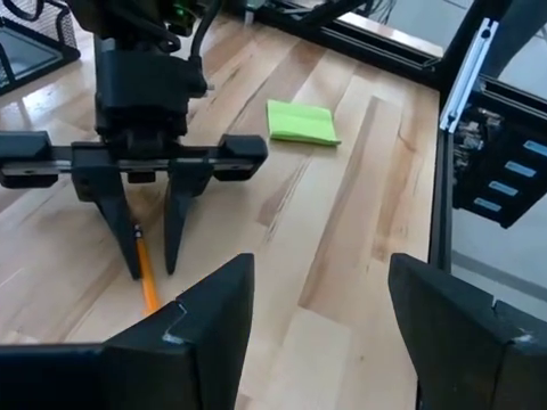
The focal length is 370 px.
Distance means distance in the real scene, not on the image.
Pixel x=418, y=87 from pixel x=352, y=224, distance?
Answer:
32.7 centimetres
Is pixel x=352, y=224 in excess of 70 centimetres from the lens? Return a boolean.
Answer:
false
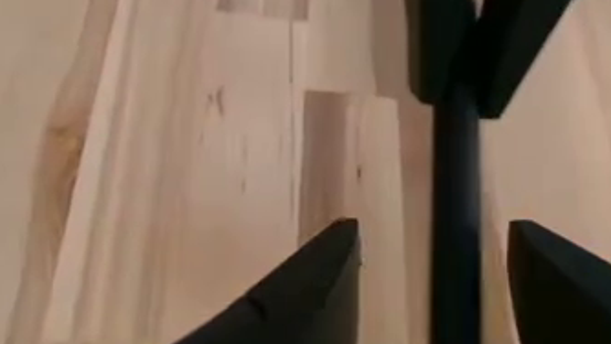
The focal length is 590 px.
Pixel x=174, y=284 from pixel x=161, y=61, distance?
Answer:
10.0 centimetres
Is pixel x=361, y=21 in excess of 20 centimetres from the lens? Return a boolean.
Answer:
true
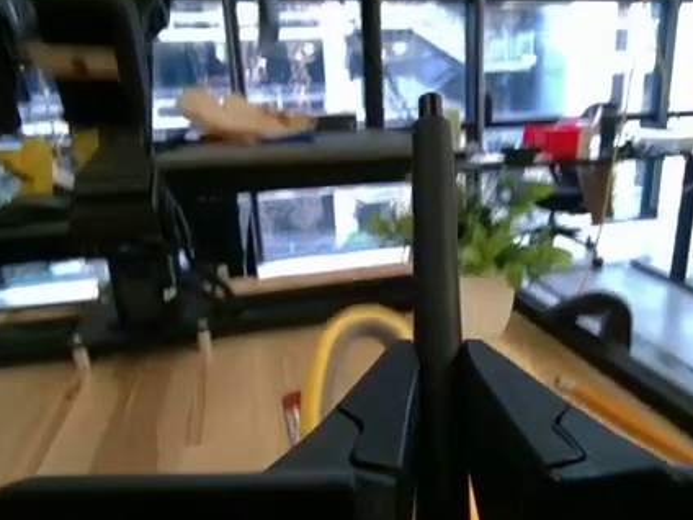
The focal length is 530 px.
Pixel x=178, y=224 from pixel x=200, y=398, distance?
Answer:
17.9 centimetres
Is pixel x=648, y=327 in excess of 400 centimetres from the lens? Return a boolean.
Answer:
false
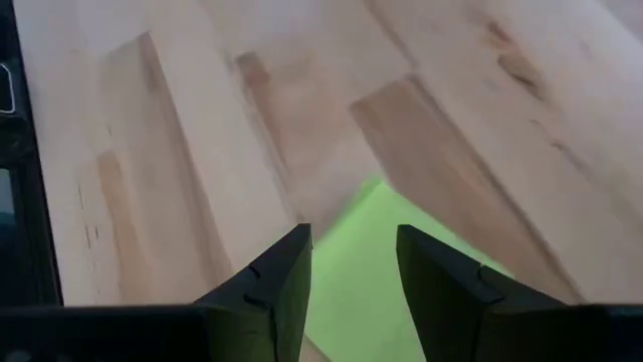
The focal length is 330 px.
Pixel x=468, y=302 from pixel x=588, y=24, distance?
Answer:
16.4 centimetres
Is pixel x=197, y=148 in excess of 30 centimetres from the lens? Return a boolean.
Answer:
false
